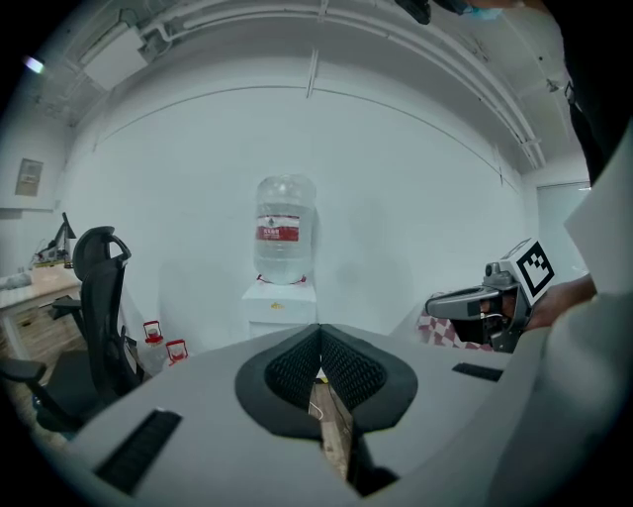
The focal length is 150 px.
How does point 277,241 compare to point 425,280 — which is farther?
point 425,280

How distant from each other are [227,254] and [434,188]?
1446 millimetres

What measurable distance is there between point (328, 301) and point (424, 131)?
4.925ft

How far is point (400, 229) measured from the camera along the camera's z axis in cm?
86.9

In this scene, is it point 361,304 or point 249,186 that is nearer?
point 249,186

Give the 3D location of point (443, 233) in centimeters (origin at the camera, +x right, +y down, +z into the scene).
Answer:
(95.0, -15.4, 92.7)

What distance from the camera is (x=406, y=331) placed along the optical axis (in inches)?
37.45

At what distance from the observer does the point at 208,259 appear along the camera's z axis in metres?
0.72

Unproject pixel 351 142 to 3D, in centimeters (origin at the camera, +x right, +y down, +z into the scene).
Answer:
(20.9, -68.6, 78.3)

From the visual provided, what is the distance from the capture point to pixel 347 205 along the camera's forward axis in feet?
2.67

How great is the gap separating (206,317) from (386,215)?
4.148 feet

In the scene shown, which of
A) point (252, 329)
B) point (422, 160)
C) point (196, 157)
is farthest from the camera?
point (422, 160)

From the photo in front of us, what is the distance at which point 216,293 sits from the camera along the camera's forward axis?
0.74m

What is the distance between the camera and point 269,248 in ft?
1.81

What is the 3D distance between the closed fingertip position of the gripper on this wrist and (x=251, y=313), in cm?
51.2

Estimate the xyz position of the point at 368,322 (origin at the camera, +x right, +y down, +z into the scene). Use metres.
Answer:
(0.330, 0.448, 0.894)

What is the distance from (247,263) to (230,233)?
189mm

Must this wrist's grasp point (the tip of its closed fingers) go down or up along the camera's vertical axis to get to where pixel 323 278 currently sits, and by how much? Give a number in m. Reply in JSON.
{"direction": "down", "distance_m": 0.088}

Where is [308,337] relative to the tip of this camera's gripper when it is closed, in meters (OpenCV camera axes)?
(-0.014, 0.001, -0.020)

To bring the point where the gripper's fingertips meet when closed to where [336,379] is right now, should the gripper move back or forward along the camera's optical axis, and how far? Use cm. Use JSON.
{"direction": "back", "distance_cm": 2.8}

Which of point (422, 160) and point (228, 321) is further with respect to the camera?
point (422, 160)

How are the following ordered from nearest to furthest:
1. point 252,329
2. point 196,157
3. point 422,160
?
point 252,329, point 196,157, point 422,160

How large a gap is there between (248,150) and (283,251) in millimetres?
650

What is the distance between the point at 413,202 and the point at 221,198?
1.18m

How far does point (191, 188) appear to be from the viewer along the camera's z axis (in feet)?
2.20

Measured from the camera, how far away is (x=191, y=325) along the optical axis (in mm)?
732

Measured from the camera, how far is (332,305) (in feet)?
2.78
